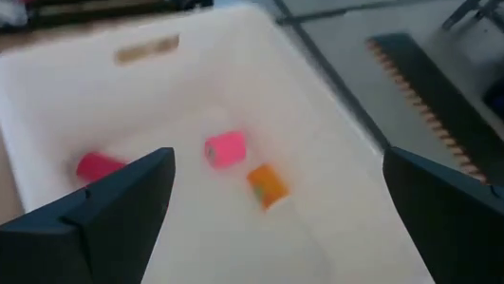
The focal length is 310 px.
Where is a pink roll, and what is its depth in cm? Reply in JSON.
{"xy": [225, 148], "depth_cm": 47.6}
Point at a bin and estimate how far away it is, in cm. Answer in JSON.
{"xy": [42, 66], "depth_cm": 29.8}
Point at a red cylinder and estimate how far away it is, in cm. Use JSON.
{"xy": [99, 167], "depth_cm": 42.1}
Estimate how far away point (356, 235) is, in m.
0.397
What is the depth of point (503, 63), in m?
2.384
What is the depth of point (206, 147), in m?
0.495
